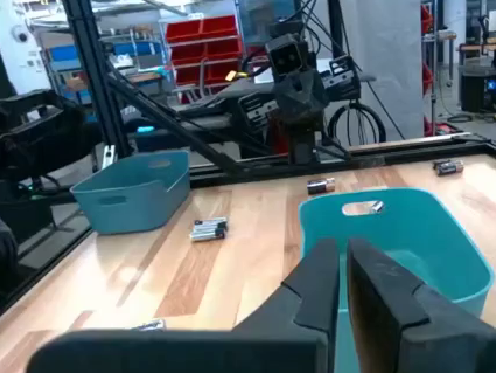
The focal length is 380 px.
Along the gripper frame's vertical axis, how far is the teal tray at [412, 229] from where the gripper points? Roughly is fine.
Down by 0.14 meters

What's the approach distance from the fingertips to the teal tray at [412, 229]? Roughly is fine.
About 0.29 meters

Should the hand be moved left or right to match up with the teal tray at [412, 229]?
Right

